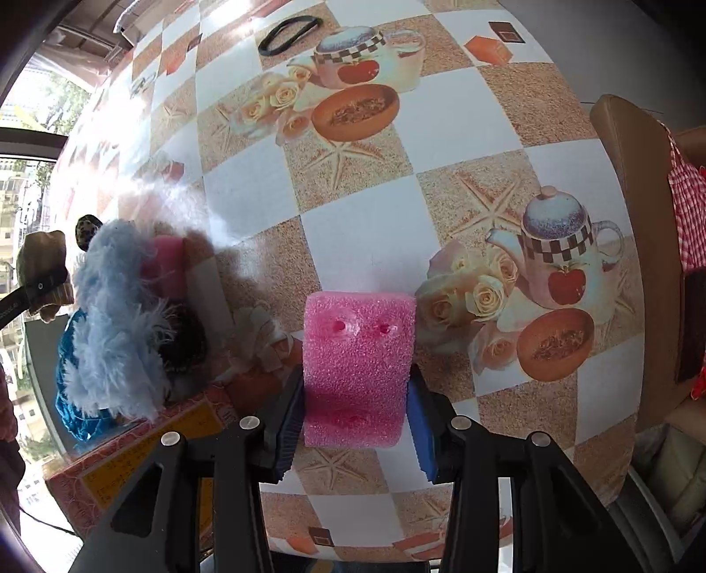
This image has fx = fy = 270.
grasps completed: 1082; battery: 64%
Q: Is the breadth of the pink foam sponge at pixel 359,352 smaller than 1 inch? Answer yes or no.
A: no
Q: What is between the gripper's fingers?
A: It is a pink foam sponge.
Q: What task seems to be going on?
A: The gripper seems to be picking up or placing a sponge on a table.
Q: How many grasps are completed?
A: 1082 grasps have been completed.
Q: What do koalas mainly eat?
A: Koalas mainly eat eucalyptus leaves.
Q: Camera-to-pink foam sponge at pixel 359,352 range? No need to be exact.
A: 4 inches
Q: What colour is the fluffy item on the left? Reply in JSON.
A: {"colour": "light blue"}
